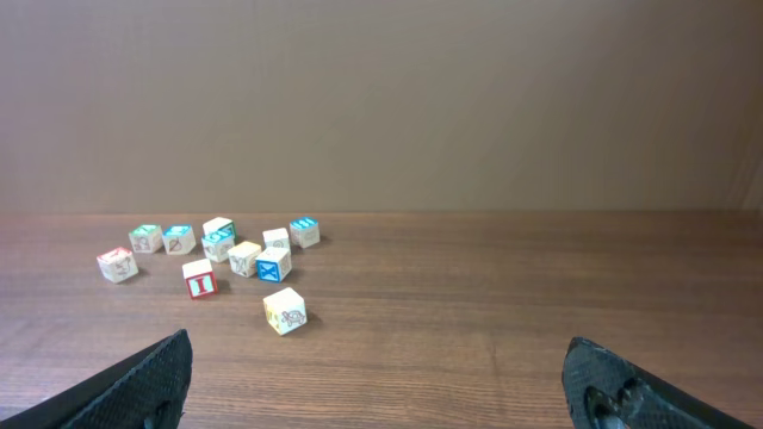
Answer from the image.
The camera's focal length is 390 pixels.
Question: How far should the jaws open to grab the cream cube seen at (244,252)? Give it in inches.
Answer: Looks like 1.4 in.

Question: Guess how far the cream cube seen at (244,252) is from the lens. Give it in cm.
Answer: 47.2 cm.

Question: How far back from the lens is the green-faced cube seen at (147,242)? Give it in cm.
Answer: Somewhere near 53.3 cm.

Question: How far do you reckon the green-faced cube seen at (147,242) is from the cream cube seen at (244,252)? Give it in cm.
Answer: About 16.9 cm, straight-line.

